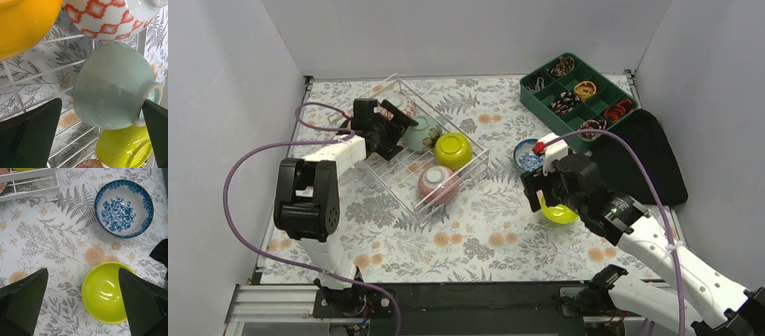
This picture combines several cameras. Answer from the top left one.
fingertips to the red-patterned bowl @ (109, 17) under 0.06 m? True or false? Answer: false
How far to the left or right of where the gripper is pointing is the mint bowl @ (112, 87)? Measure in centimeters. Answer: 1 cm right, more or less.
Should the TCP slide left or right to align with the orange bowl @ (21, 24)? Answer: Left, judging by the image.
